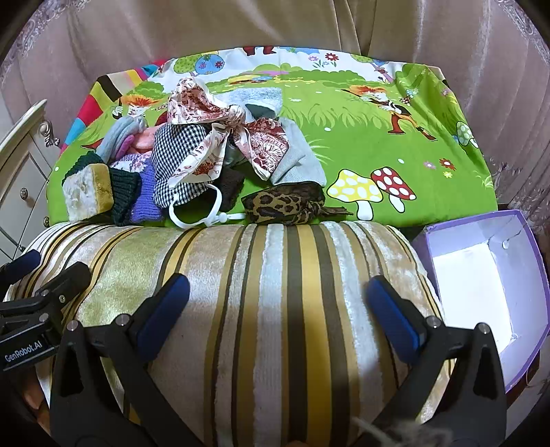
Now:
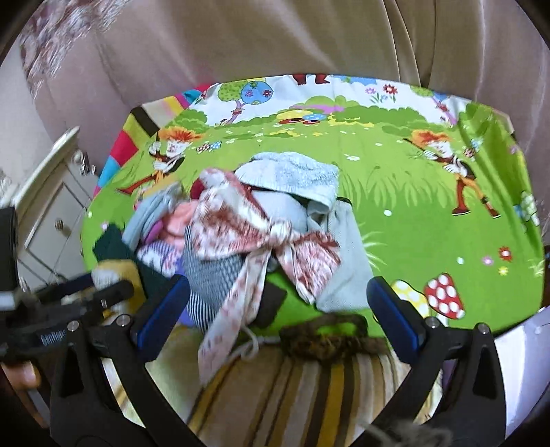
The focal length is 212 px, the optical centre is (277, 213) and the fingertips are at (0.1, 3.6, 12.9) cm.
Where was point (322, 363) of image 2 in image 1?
[286, 224]
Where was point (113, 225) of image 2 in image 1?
[85, 155]
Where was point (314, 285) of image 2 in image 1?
[268, 162]
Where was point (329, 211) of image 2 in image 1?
[275, 116]
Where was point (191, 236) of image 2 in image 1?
[167, 111]
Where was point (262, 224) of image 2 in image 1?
[223, 105]
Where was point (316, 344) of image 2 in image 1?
[278, 198]
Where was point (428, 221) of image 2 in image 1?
[366, 136]
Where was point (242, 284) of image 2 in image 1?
[207, 143]
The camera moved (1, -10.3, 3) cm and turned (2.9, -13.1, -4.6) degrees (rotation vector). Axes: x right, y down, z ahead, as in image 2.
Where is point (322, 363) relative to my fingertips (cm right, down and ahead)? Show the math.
In image 1: (286, 224)
Lens distortion: too large to triangulate
Depth by eye ≈ 13.5 cm
Right of the camera ≈ 3.6 cm
Down from the camera ≈ 11.9 cm
From the fingertips = (right, down, depth) - fingertips = (3.6, 11.9, 13.5) - (0.1, 3.6, 12.9) = (3.5, 8.3, 0.6) cm
If I closed now, would that point be between the fingertips? no
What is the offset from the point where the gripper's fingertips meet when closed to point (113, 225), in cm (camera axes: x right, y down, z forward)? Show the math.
In image 1: (85, 155)
Lens distortion: too large to triangulate
Depth by eye ≈ 21.7 cm
Right of the camera ≈ -21.6 cm
Down from the camera ≈ 1.6 cm
From the fingertips = (right, down, depth) - fingertips = (-21.6, 1.6, 21.7) - (0.1, 3.6, 12.9) = (-21.7, -2.0, 8.8) cm
If I closed now, would that point be between the fingertips? no
